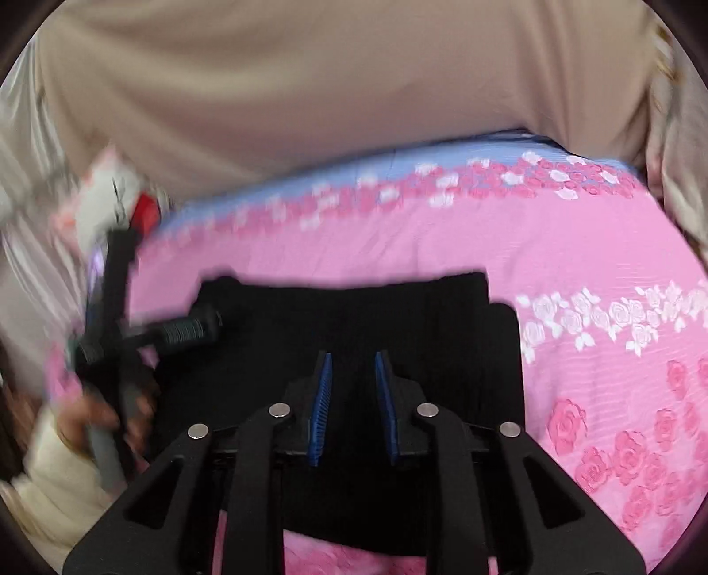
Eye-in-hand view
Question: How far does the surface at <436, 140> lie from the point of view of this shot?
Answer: 16.5 in from the camera.

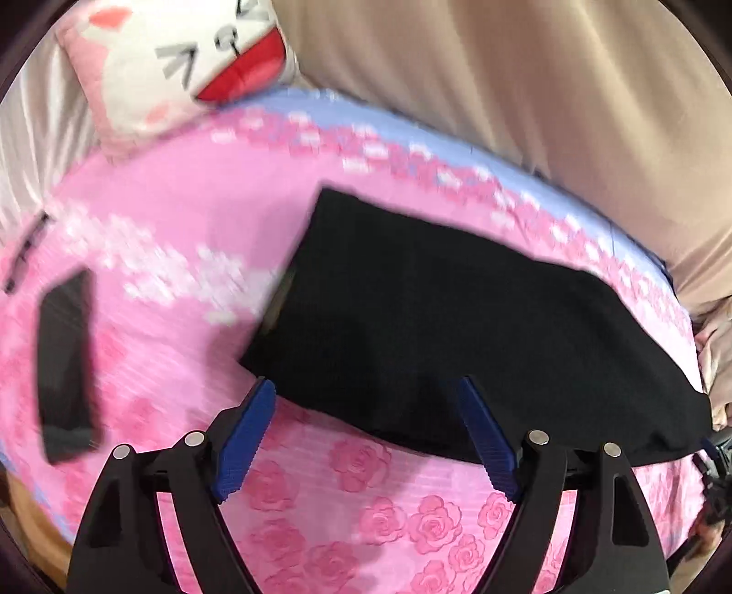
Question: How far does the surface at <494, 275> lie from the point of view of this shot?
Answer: 9.3 in from the camera.

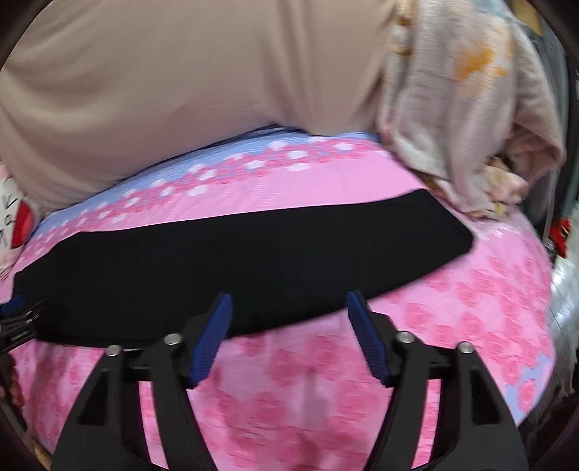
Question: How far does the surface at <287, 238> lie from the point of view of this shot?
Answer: 10.8 in from the camera.

